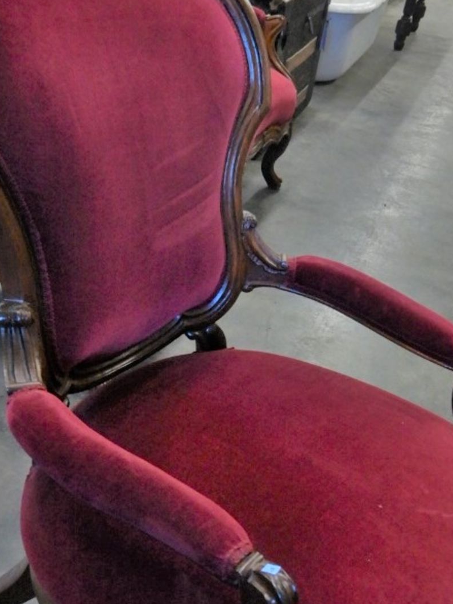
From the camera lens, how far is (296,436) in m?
0.90

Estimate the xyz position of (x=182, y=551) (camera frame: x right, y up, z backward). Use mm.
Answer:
(-40, -226, -616)

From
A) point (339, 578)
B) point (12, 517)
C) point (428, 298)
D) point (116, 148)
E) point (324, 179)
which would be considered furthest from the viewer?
point (324, 179)

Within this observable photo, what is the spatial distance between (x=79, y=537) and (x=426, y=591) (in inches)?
15.6

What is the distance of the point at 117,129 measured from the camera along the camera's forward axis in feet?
2.82

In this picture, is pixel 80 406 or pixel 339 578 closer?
pixel 339 578

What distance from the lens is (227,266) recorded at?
110cm

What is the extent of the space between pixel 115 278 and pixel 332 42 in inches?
122

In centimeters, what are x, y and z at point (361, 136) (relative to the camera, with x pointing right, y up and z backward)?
(63, 76, -332)

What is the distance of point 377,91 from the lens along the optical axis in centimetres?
390

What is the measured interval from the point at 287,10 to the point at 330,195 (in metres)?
0.66

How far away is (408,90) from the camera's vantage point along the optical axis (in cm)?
399

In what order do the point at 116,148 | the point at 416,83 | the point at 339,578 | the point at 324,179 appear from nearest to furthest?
the point at 339,578
the point at 116,148
the point at 324,179
the point at 416,83

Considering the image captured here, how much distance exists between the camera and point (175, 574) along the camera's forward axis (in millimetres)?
716

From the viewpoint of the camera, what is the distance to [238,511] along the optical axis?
785 mm

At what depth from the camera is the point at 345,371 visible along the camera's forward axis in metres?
1.84

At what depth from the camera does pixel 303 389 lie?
100 cm

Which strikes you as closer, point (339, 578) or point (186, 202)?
point (339, 578)

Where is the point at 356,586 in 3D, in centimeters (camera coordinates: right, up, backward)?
(14, -30, -72)

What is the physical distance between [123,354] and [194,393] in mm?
113

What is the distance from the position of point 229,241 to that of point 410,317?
297mm

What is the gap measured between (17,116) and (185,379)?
43 cm

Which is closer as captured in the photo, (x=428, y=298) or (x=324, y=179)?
(x=428, y=298)
